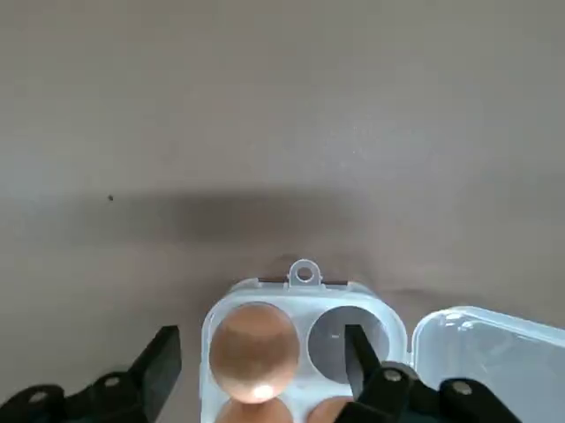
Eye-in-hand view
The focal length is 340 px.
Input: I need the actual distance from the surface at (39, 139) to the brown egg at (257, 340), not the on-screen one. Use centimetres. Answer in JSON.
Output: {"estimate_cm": 17.2}
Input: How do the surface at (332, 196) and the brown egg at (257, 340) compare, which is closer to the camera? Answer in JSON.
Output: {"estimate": "brown egg at (257, 340)"}
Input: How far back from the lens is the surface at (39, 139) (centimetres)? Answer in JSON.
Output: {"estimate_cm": 19.9}
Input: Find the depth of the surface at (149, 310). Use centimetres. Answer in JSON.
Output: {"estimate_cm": 20.4}
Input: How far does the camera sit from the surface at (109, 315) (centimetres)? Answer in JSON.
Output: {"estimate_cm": 20.4}
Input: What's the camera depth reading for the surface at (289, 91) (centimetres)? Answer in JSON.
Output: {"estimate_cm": 19.4}
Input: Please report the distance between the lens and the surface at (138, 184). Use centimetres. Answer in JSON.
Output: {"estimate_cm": 19.9}
